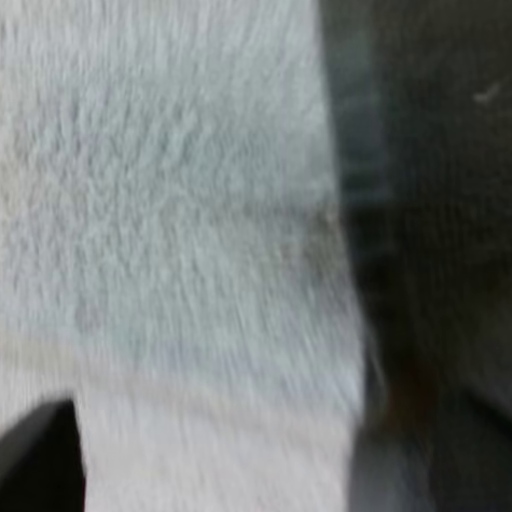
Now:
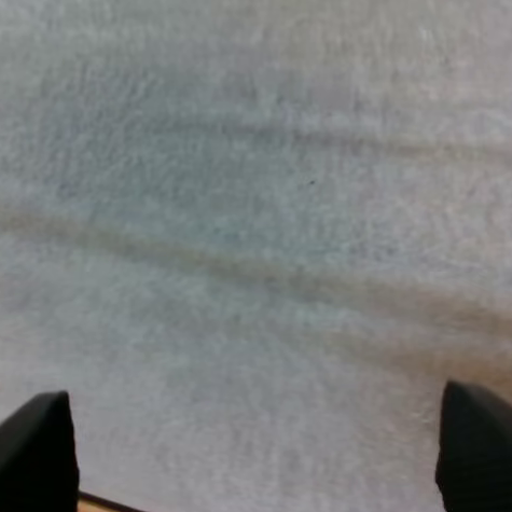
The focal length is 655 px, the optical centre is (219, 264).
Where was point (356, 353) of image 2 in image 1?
out of view
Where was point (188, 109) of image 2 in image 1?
[267, 184]
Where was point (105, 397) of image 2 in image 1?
out of view
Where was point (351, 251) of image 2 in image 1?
out of view
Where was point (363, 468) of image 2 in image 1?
out of view
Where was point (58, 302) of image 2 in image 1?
[113, 480]
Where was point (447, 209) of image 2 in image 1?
out of view
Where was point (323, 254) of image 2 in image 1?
out of view
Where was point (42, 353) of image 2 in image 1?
out of view
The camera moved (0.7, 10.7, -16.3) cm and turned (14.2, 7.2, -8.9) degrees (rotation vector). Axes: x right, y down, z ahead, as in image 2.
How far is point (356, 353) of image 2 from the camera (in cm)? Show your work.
In image 1: out of view, so can't triangulate
Depth ≈ 30.9 cm
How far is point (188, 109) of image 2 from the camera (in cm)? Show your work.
In image 1: (267, 184)
Lens distortion: small
Corrected for the turn = (267, 184) rotated by (-14.2, -7.2, 8.9) degrees = (184, 349)
Disparity in y = 349 - 109 = 240 px
Pixels from centre = 349 - 264 = 85 px
Depth = (focal length * move down - pixels from centre * move ahead) / disparity = (655 * 10.7 - 85 * (-16.3)) / 240 = (7008.5 - (-1385.5)) / 240 = 8394 / 240 = 35.0 cm
